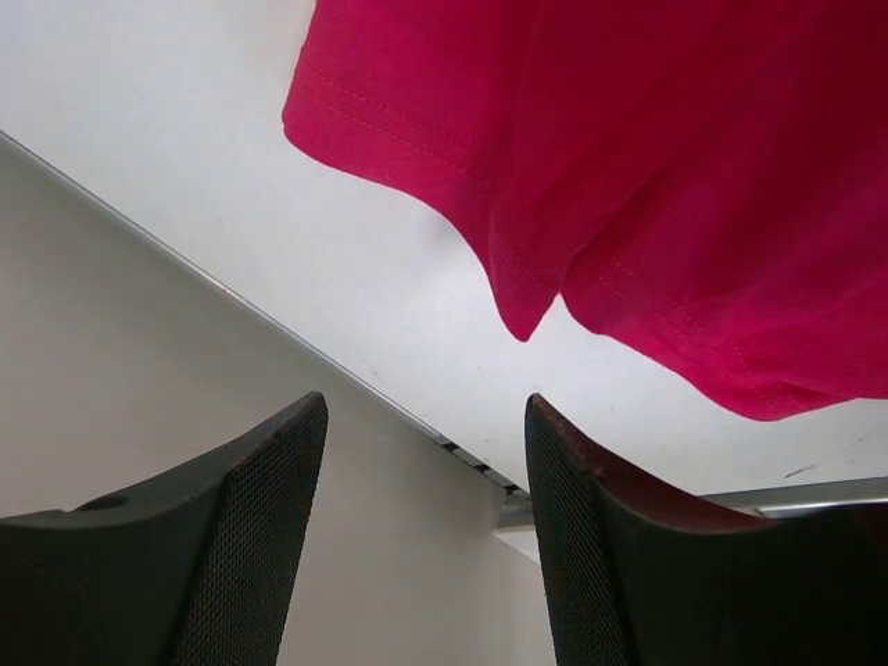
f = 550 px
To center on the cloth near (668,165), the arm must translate right.
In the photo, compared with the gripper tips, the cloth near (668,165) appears higher.
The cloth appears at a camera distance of 128 millimeters.
